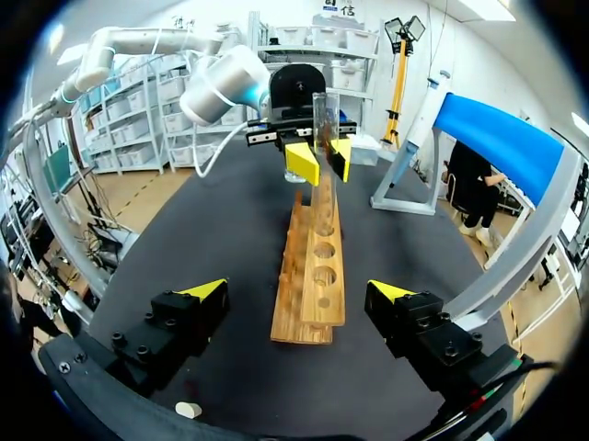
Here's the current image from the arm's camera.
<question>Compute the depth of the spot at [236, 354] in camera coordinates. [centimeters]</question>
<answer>16.7</answer>
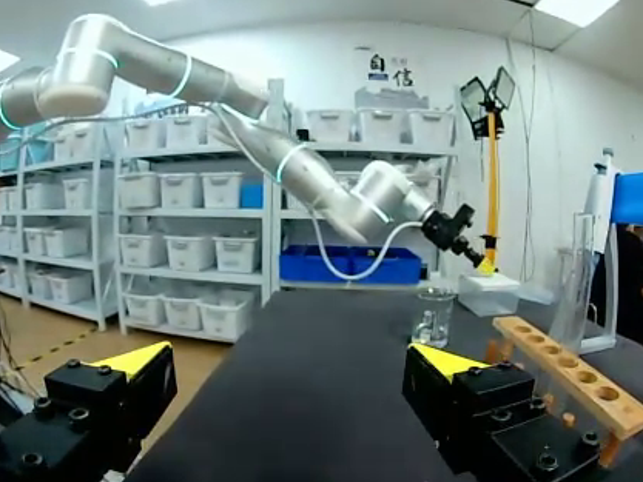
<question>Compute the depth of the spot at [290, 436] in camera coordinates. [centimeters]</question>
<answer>25.6</answer>
